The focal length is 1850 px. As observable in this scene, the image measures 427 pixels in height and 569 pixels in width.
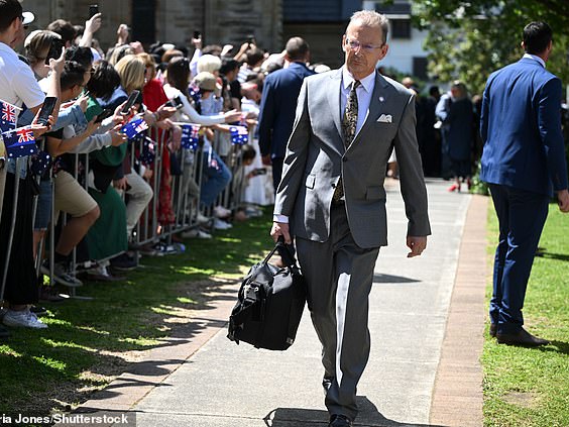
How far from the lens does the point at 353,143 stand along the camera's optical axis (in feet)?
31.1

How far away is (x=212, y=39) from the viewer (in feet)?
166

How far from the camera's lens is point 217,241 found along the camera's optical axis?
2121 cm

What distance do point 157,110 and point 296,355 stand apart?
206 inches

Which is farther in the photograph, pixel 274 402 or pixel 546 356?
pixel 546 356

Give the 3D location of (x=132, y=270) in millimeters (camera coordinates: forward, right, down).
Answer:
(17370, -1428, 531)

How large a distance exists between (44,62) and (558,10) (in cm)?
2124

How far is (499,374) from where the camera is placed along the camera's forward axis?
38.2 ft

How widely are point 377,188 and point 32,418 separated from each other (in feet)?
7.01

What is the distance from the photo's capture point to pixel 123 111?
1457 cm

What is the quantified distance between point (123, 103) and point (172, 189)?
4.82 metres

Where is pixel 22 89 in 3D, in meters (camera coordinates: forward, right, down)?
(12.35, -1.75, -0.83)

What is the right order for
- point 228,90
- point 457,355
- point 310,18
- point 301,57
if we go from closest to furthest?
point 457,355, point 301,57, point 228,90, point 310,18

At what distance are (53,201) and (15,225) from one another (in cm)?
161

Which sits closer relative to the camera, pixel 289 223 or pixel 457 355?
pixel 289 223

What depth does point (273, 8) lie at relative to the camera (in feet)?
168

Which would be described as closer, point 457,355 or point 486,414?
point 486,414

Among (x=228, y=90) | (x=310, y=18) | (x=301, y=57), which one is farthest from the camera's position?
(x=310, y=18)

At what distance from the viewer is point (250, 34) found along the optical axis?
5076 centimetres

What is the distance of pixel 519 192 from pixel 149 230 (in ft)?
20.9

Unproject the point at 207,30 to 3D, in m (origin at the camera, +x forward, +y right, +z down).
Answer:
(50.68, -2.12, -5.01)

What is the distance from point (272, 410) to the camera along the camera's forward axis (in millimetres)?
9940

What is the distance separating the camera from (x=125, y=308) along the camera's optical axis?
14.4 metres
